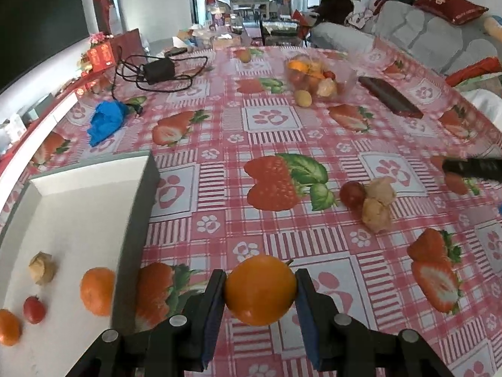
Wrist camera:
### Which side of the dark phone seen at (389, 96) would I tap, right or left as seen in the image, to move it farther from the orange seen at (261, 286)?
left

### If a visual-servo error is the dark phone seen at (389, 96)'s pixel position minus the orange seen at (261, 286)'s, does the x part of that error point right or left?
right

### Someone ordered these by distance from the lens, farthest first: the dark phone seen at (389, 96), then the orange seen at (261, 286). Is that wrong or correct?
correct

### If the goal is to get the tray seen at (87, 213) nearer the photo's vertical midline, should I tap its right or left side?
left

